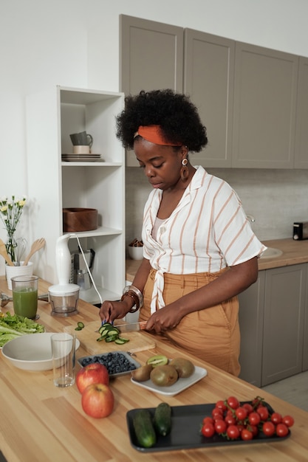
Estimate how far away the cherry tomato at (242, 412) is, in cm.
98.8
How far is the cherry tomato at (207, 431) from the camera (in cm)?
99.2
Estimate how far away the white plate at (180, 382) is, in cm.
123.6
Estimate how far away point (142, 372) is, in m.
1.262
